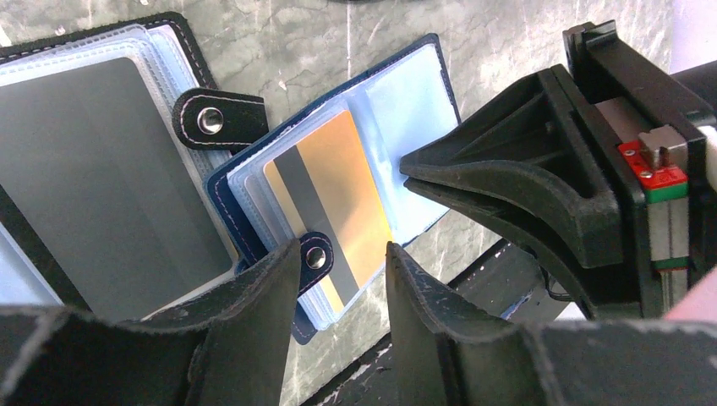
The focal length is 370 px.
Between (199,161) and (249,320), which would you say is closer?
(249,320)

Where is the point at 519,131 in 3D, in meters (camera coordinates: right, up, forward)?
(0.069, 0.031, 0.154)

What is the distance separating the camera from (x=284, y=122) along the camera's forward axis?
0.522ft

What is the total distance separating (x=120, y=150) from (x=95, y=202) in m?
0.019

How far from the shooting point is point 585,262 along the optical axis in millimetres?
98

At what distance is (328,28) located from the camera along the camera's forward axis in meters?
0.174

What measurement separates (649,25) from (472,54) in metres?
0.307

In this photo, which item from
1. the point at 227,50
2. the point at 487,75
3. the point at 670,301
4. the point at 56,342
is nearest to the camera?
the point at 56,342

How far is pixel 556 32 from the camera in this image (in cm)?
29.0

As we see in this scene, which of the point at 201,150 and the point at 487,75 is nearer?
the point at 201,150

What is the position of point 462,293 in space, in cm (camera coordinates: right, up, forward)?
(7.9, -6.7, 27.4)

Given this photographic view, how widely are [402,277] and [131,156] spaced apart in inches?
3.93

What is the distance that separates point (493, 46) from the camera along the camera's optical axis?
9.73 inches

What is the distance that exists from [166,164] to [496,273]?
256mm

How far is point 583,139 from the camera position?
11.1 cm

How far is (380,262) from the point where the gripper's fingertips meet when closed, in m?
0.053

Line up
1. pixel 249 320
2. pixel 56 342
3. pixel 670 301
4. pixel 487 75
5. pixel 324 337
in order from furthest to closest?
1. pixel 487 75
2. pixel 324 337
3. pixel 670 301
4. pixel 249 320
5. pixel 56 342

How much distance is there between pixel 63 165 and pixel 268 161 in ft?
0.210

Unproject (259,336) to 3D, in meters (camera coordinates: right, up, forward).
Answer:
(-0.022, -0.030, 0.083)

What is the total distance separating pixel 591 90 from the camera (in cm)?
14.1

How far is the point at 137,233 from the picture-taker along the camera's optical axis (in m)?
0.129

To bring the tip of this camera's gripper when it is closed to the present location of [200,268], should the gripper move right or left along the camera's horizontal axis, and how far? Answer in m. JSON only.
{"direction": "left", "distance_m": 0.056}

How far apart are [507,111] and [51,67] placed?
17.2cm

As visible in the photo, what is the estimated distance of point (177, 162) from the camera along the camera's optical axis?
0.133 meters

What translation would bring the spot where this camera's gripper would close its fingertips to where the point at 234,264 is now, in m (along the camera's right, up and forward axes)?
(-0.046, -0.007, 0.004)

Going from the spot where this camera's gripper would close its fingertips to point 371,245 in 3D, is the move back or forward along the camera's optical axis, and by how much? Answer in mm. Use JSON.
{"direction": "forward", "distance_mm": 41}

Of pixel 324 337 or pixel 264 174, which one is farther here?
pixel 324 337
